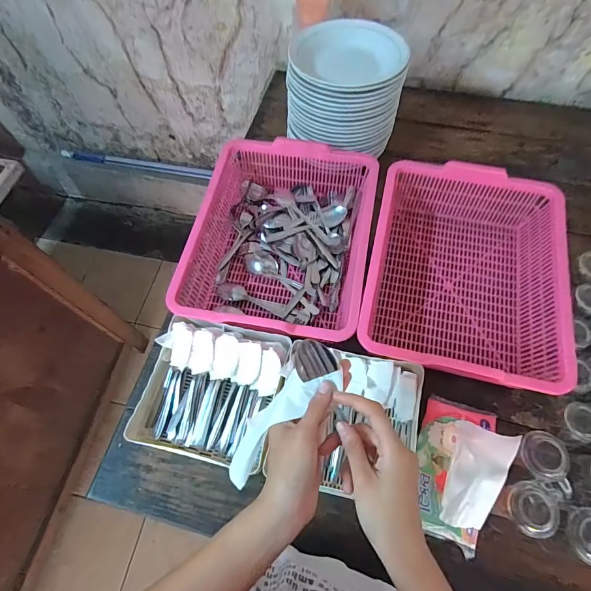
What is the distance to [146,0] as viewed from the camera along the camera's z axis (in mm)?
1051

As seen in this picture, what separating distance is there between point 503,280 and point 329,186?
15.46 inches

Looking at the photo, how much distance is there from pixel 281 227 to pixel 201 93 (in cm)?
82.8

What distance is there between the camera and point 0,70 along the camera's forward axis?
4.840 ft

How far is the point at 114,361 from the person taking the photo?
1.27 meters

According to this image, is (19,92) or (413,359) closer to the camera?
(413,359)

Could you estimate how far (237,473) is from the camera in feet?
1.38

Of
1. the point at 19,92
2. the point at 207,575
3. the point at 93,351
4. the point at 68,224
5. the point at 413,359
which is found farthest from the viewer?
the point at 68,224

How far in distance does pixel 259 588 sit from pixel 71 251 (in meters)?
1.65

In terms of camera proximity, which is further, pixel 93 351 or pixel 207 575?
pixel 93 351

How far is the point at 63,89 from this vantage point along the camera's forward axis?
1468 millimetres

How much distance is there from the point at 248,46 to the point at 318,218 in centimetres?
69.4

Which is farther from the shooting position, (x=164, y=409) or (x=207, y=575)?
(x=164, y=409)

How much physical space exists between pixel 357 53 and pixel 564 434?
73.9 centimetres

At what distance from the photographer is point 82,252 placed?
1625mm

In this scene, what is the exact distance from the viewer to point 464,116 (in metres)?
1.01

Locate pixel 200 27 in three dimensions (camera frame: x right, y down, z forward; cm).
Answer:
(-27.3, -77.1, 106.2)

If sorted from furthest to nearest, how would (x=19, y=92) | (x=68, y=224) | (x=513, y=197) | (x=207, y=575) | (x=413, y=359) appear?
(x=68, y=224) → (x=19, y=92) → (x=513, y=197) → (x=413, y=359) → (x=207, y=575)

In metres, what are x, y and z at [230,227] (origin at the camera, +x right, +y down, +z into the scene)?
(-0.137, -0.143, 0.782)

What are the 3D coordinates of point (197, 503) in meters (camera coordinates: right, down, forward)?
(-0.153, 0.324, 0.576)

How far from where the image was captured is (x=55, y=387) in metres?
0.97

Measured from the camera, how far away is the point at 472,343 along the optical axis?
66.1cm

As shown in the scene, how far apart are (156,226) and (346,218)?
1353 millimetres
